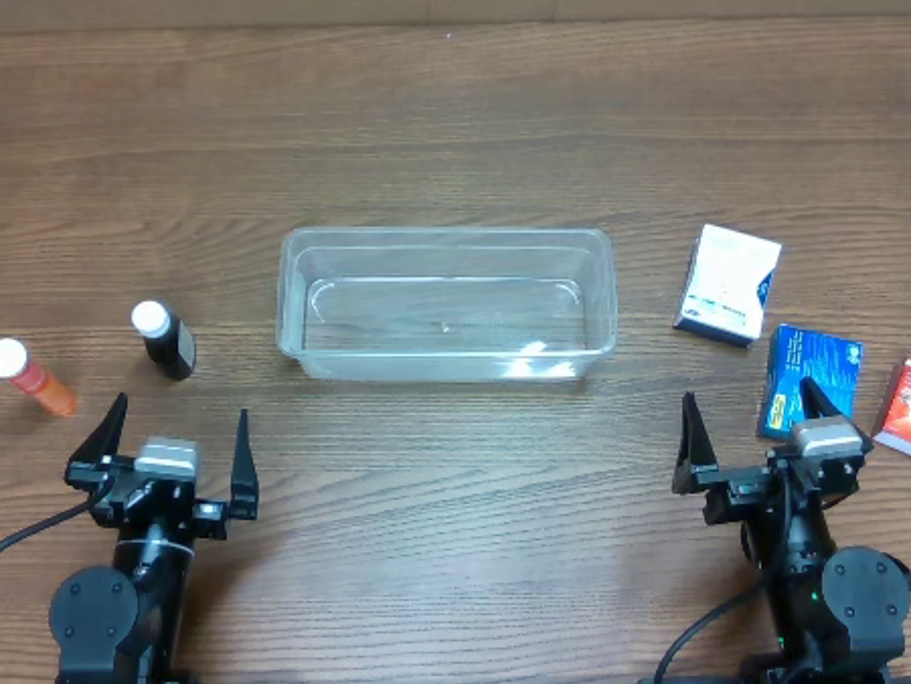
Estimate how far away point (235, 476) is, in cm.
70.6
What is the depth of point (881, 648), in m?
0.572
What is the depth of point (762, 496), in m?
0.683
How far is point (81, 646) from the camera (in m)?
0.578
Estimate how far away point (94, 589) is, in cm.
59.3
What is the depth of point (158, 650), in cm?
65.5
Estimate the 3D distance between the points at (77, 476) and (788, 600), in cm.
52.5
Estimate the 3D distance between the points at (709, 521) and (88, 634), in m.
0.461
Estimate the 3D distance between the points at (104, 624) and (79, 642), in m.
0.018
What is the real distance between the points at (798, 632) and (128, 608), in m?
0.459
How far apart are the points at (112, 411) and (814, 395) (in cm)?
55.6
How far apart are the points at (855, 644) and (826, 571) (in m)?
0.046
